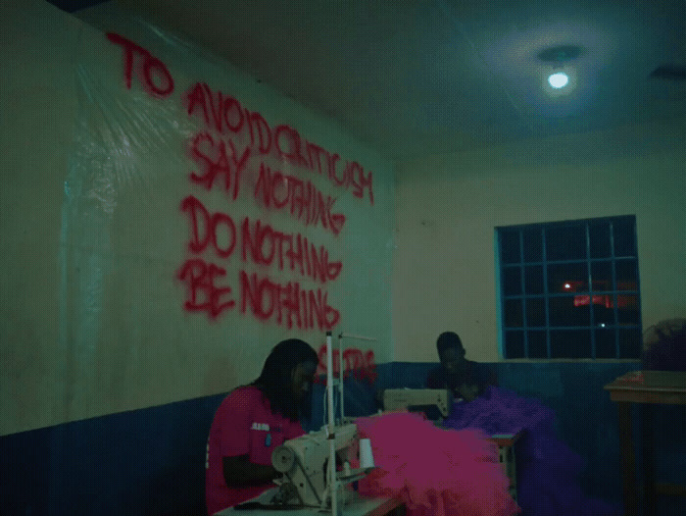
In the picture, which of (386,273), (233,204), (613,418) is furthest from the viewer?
(386,273)

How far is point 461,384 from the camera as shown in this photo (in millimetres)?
5066

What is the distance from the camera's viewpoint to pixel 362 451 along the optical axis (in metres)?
2.45

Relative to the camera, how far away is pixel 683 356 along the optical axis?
15.6 feet

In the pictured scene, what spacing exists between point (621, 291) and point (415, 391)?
2.44m

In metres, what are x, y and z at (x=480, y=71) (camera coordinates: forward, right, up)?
(4.34, 0.99, 1.35)

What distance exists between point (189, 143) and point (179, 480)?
201cm

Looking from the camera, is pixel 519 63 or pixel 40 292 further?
pixel 519 63

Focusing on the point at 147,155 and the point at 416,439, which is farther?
the point at 147,155

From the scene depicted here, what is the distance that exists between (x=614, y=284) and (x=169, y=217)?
4131mm

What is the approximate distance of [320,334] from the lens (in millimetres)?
4969

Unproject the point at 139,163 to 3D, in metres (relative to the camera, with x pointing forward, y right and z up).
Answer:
(3.36, -1.14, 0.53)

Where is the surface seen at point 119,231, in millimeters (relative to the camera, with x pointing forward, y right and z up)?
(3195, -1190, 143)

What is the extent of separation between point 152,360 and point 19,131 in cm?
138

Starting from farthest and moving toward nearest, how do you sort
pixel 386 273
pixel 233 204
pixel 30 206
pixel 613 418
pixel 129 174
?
pixel 386 273 > pixel 613 418 > pixel 233 204 > pixel 129 174 > pixel 30 206

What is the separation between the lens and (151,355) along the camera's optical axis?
3.36 m

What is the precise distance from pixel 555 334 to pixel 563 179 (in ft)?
21.6

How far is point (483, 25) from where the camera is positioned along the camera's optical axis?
3707 mm

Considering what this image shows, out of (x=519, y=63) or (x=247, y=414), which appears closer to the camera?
(x=247, y=414)

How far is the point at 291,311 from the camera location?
4.61 meters

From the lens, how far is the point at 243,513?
2355 millimetres

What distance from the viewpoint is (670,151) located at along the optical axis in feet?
17.7

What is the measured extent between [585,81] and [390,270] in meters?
2.75
